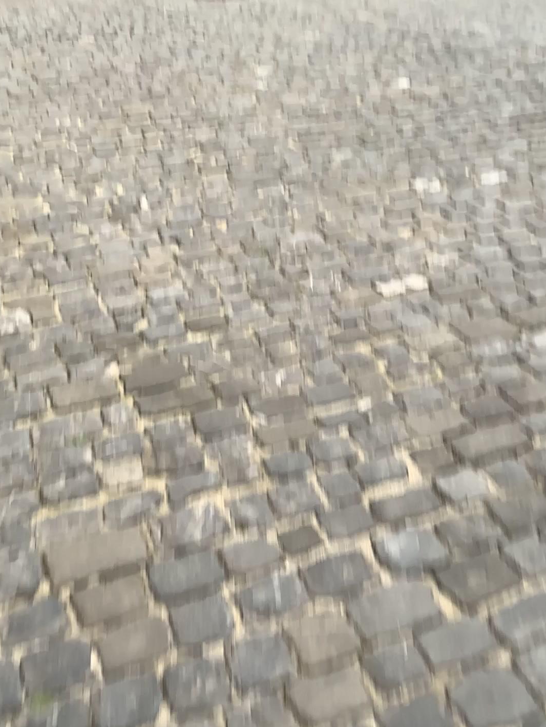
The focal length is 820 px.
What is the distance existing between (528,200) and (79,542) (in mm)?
2760

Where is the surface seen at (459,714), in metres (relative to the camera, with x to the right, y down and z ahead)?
(0.34, 0.64, 1.52)

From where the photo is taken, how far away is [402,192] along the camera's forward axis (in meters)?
3.91

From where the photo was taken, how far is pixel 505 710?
5.01ft

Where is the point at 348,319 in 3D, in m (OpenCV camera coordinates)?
(0.26, -0.15, 2.82)

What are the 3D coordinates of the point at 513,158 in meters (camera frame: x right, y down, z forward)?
(1.30, -1.11, 4.37)

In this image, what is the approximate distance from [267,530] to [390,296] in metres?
1.29

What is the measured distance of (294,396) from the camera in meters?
2.40

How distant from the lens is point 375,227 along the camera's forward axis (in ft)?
11.6

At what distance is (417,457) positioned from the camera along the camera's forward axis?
7.09 feet

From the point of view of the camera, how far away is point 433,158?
4.39 m

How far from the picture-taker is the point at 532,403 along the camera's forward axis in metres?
2.36

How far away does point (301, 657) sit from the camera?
1.63 m

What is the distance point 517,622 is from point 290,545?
0.51 meters

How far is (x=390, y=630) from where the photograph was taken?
66.4 inches

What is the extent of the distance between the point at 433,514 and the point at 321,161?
9.05 ft
